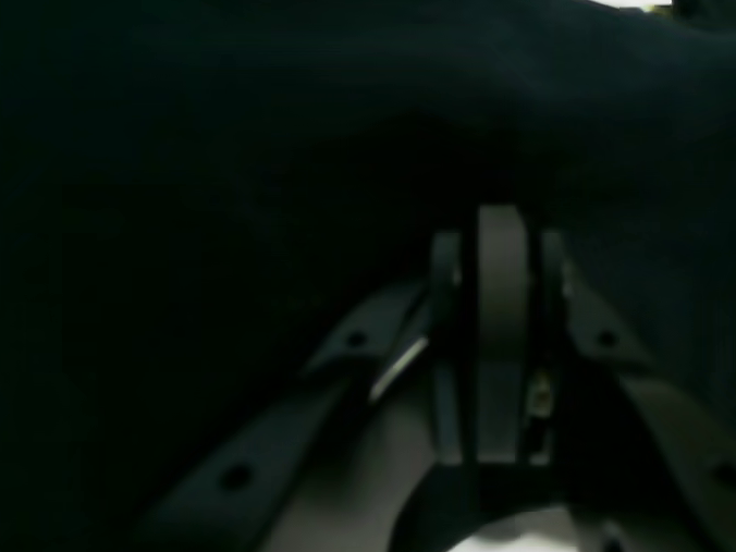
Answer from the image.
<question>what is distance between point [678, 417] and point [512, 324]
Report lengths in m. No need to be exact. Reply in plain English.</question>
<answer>About 0.03 m apart.</answer>
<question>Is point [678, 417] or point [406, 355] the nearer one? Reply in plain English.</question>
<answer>Point [678, 417] is nearer the lens.</answer>
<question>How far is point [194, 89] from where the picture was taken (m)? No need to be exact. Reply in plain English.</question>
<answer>It's about 0.13 m away.</answer>
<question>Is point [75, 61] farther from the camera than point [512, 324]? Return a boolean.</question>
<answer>True</answer>
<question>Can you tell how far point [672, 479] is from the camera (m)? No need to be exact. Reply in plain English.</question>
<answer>0.06 m.</answer>
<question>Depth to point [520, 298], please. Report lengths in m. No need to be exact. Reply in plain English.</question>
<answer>The depth is 0.09 m.</answer>
